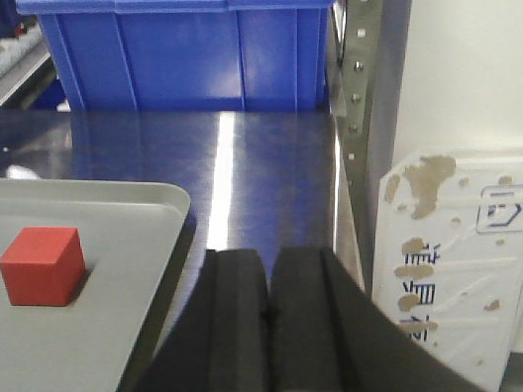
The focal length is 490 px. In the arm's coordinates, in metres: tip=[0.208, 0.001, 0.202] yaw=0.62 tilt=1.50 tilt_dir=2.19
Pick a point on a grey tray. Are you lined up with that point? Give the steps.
Grey tray: pixel (14, 353)
Spot straight below the gripper: (269, 273)
Offset right in the image ~ -0.154 m
Offset up in the image ~ 0.118 m (measured parallel to the ground, though from here the point appears below the landing spot)
Image right, in the arm's axes = (cos(yaw), sin(yaw)) = (cos(0.62), sin(0.62)) = (0.814, 0.581)
Image up, in the arm's axes = (-sin(yaw), cos(yaw)) = (-0.581, 0.814)
Move = offset right * image right + offset up * image up = -0.154 * (0.814, 0.581) + 0.118 * (-0.581, 0.814) = (-0.194, 0.007) m
Target = tip + move = (0.208, 0.001) + (-0.194, 0.007) = (0.014, 0.008) m
Length of the move = sqrt((-0.194)**2 + 0.007**2) = 0.194 m
Lined up (within 0.02 m)? 0.194 >= 0.02, so no
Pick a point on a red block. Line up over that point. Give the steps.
Red block: pixel (43, 266)
Spot straight below the gripper: (269, 273)
Offset right in the image ~ -0.141 m
Offset up in the image ~ 0.151 m
Image right, in the arm's axes = (cos(yaw), sin(yaw)) = (cos(0.62), sin(0.62)) = (0.814, 0.581)
Image up, in the arm's axes = (-sin(yaw), cos(yaw)) = (-0.581, 0.814)
Move = offset right * image right + offset up * image up = -0.141 * (0.814, 0.581) + 0.151 * (-0.581, 0.814) = (-0.203, 0.041) m
Target = tip + move = (0.208, 0.001) + (-0.203, 0.041) = (0.005, 0.042) m
Length of the move = sqrt((-0.203)**2 + 0.041**2) = 0.207 m
Lined up to begin with (within 0.02 m)? 0.207 >= 0.02, so no
